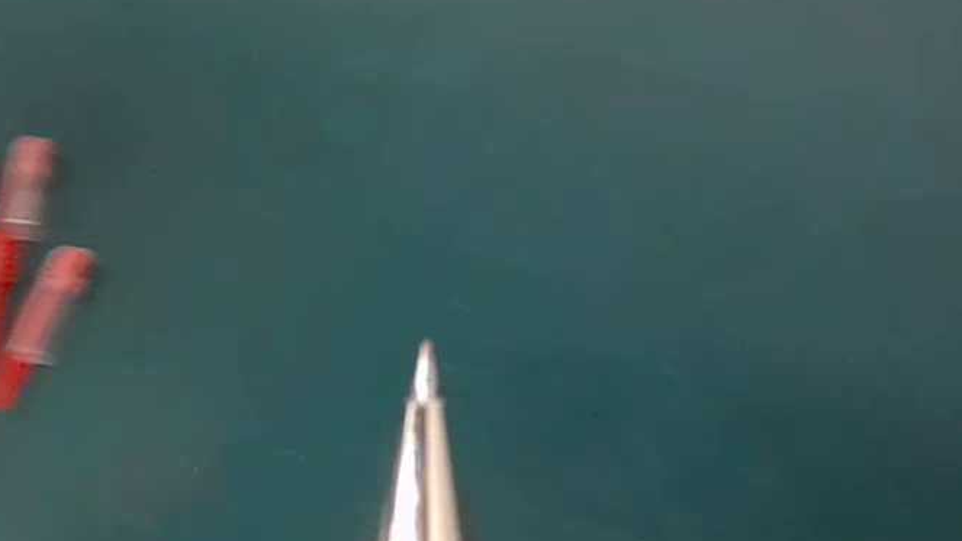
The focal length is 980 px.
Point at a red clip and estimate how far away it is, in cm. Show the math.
Pixel: (63, 276)
Edge pixels: (4, 410), (75, 248)
Size in the image = √((75 - 4)² + (410 - 248)²) = 177 px
True size ≈ 5.2 cm
Distance from the camera = focal length × true size / size in the image = 980 × 5.2 / 177 = 28.8 cm
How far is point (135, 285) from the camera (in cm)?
30.2
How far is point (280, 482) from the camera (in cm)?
25.8
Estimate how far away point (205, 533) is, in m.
0.26
